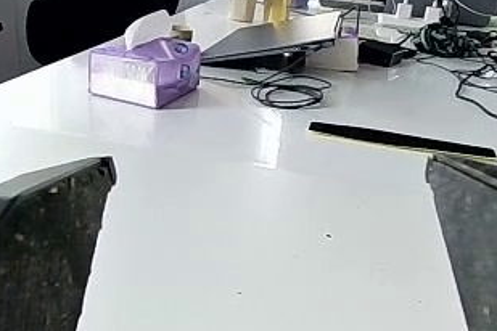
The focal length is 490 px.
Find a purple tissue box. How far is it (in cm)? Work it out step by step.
Location: (150, 74)
Opposite edges: (144, 44), (144, 105)
Size in the image = 105 − 44 = 61 px
Real size ≈ 7.4 cm
Distance from the camera = focal length × real size / size in the image = 490 × 7.4 / 61 = 59.4 cm
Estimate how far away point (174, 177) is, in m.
0.43
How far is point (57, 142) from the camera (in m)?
0.47
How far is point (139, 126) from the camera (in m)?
0.53
